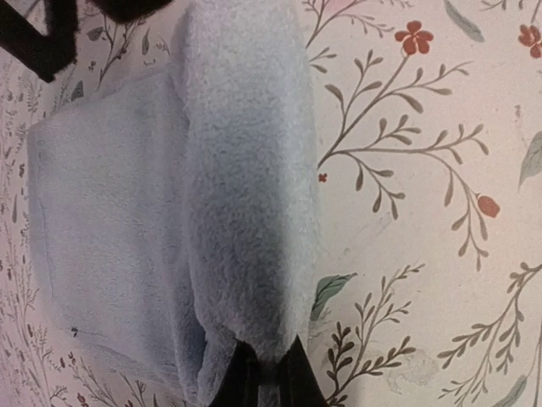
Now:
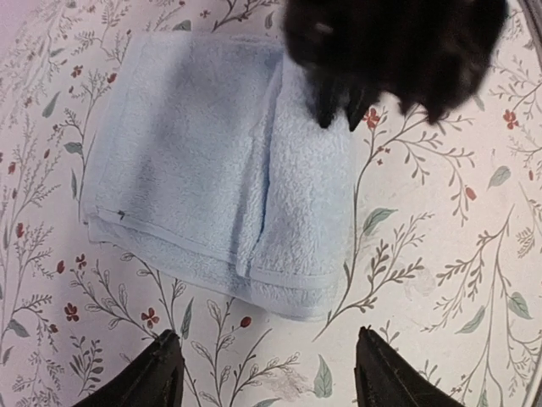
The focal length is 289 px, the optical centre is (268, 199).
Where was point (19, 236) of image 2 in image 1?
[31, 335]
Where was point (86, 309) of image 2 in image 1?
[90, 398]
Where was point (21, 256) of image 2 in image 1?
[38, 353]
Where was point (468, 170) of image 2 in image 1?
[478, 163]
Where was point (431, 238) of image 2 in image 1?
[423, 304]
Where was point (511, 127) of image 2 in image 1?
[537, 54]
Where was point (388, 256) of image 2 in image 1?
[353, 344]
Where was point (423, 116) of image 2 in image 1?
[375, 92]
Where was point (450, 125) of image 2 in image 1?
[427, 91]
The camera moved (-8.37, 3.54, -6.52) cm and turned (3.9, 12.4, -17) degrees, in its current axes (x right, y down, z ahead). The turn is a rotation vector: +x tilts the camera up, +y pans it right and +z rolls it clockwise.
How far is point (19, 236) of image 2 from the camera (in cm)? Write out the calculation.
In image 1: (31, 335)
Lens distortion: too large to triangulate
Estimated depth ≈ 20.8 cm
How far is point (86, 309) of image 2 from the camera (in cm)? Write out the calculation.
In image 1: (90, 398)
Lens distortion: too large to triangulate
Estimated depth ≈ 18.6 cm
